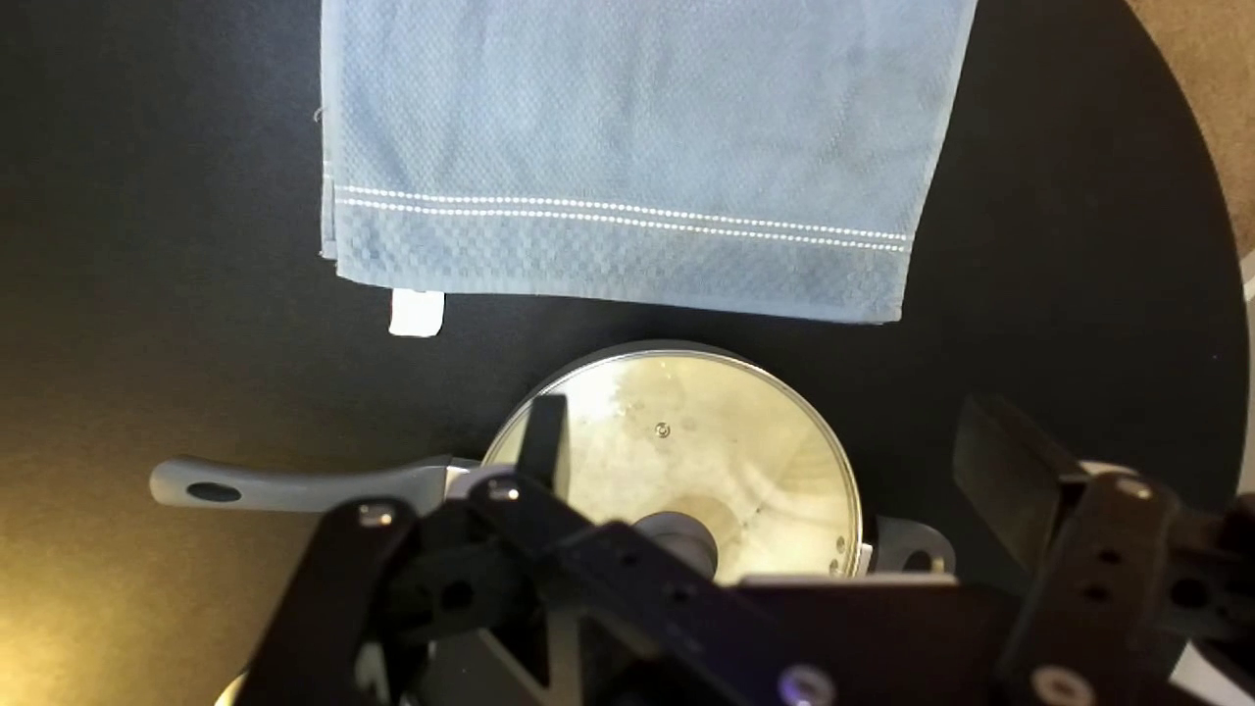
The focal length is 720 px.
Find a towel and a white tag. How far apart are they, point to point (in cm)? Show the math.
Towel: pixel (627, 138), depth ≈ 50.1 cm
White tag: pixel (416, 312), depth ≈ 52.4 cm
Difference across the image ≈ 19.5 cm
Depth difference = 52.4 − 50.1 = 2.3 cm
Total distance = √(difference across the image² + depth difference²) = √(19.5² + 2.3²) = 19.6 cm
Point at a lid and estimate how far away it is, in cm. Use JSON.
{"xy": [745, 472], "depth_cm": 48.7}
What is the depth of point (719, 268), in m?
0.527
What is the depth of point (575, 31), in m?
0.483
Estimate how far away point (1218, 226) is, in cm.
53.7
